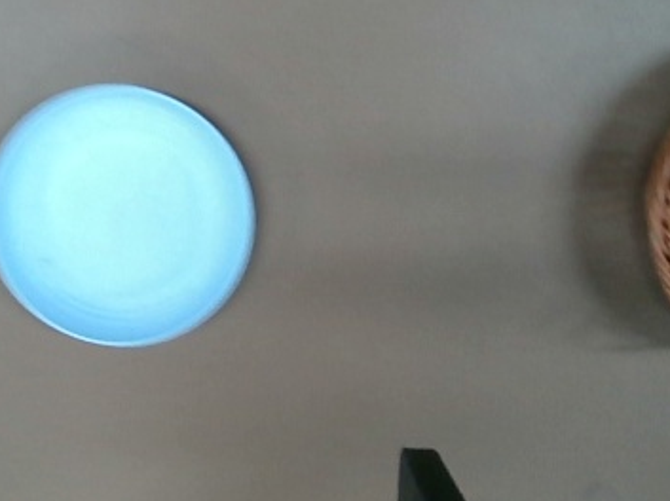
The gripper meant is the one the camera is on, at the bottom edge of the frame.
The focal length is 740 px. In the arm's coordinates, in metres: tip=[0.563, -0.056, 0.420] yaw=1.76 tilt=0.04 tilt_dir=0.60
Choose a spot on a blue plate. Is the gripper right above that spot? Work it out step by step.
Blue plate: at (118, 209)
Where the gripper would land: (207, 229)
Error right in the picture ≈ -0.068 m
Error up in the picture ≈ 0.016 m
Picture right, in the arm's axes = (cos(yaw), sin(yaw)) = (cos(1.76), sin(1.76)) = (-0.188, 0.982)
Picture up, in the arm's axes = (-sin(yaw), cos(yaw)) = (-0.982, -0.188)
Move = error right · picture right + error up · picture up = -0.068 · (-0.188, 0.982) + 0.016 · (-0.982, -0.188) = (-0.003, -0.070) m
New position = tip + move = (0.563, -0.056) + (-0.003, -0.070) = (0.560, -0.126) m
Distance to move = √((-0.003)² + (-0.070)²) = 0.070 m
Lined up (within 0.02 m)? 0.070 ≥ 0.02, so no
